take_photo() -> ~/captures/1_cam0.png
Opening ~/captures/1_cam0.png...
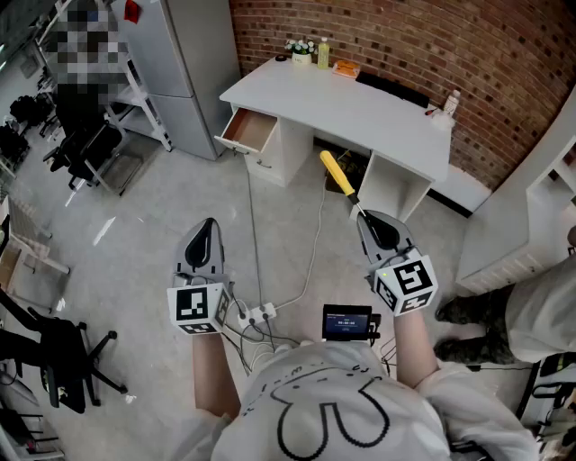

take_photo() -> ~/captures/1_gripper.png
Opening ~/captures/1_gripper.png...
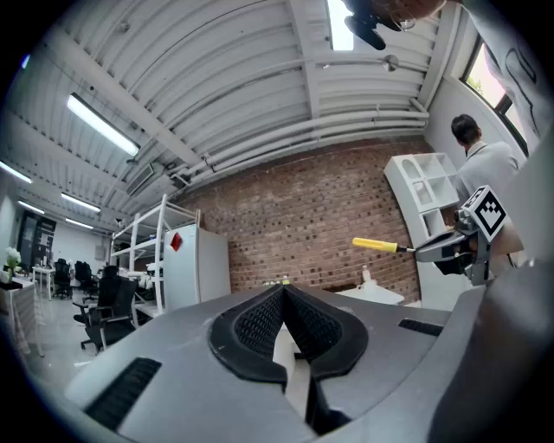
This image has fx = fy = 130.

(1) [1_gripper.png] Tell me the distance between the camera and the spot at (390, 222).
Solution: roughly 1.20 m
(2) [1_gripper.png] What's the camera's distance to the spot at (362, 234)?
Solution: roughly 1.26 m
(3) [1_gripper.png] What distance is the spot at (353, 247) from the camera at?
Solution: roughly 1.25 m
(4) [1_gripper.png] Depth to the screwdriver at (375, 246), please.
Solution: roughly 0.24 m
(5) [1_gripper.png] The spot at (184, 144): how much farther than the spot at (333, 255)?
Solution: roughly 0.29 m
